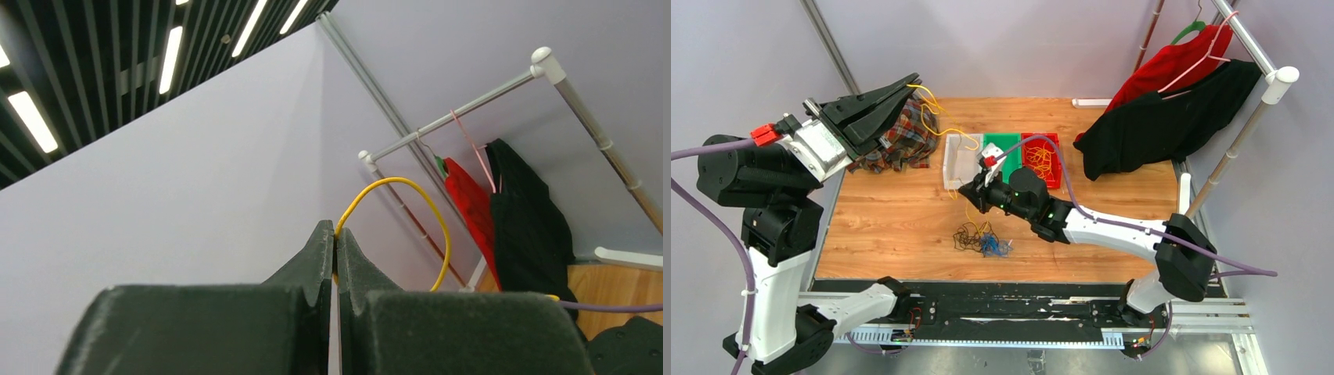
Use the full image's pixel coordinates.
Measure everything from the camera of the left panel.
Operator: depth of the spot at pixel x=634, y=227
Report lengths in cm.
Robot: approx. 79.9 cm
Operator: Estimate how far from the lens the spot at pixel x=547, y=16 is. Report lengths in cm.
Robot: approx. 65.6 cm
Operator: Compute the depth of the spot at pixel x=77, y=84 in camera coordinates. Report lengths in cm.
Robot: approx. 250.4 cm
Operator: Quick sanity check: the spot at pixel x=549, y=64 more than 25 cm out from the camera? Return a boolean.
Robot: true
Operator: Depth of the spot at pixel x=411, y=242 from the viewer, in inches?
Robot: approx. 39.5 in
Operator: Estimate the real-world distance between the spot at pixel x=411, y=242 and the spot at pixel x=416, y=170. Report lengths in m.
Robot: approx. 0.229 m
